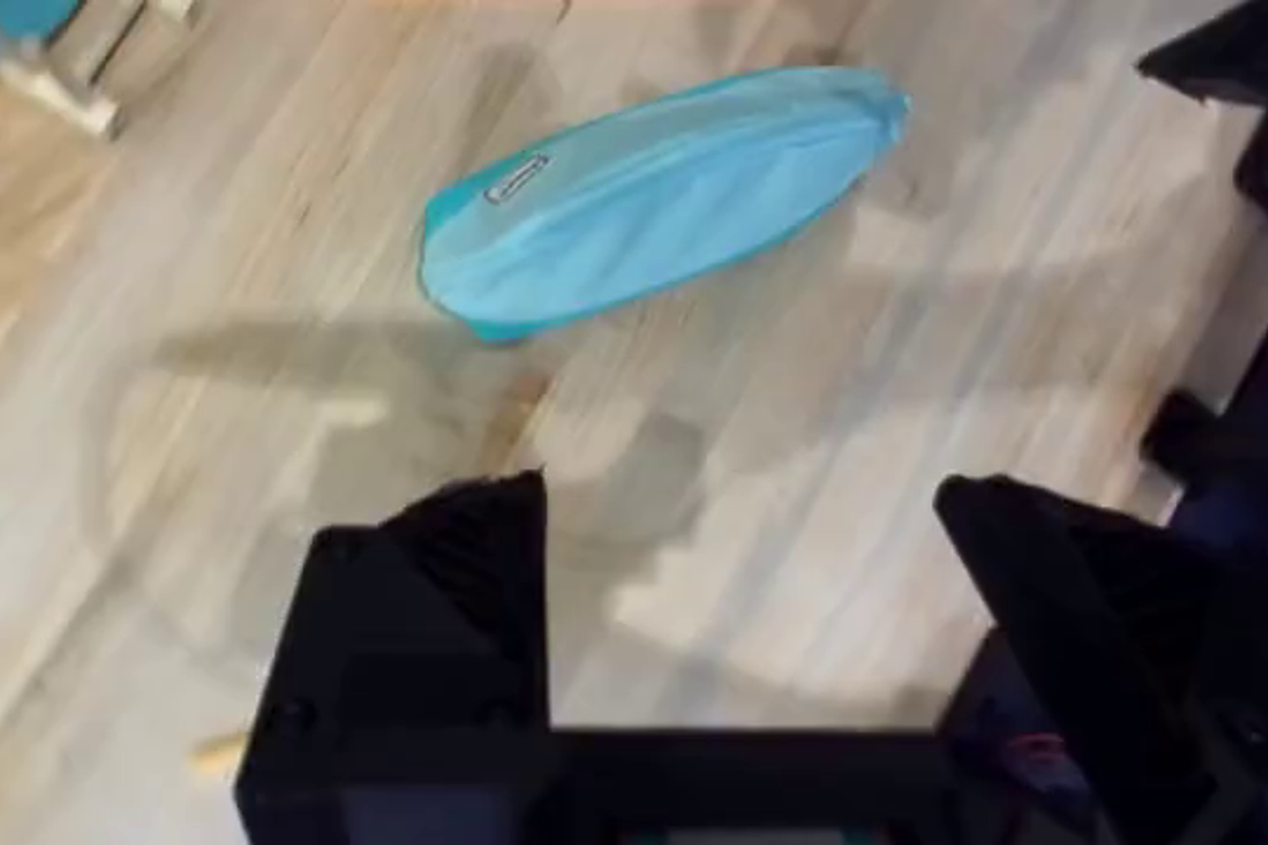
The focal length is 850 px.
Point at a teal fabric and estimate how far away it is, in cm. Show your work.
Pixel: (668, 188)
Edges: (424, 280), (906, 101)
Size in the image = √((906 − 424)² + (280 − 101)²) = 514 px
Actual size ≈ 23.1 cm
Distance = focal length × actual size / size in the image = 850 × 23.1 / 514 = 38.2 cm
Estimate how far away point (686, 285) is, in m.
0.45
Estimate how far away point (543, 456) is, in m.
0.44
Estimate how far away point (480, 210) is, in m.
0.37
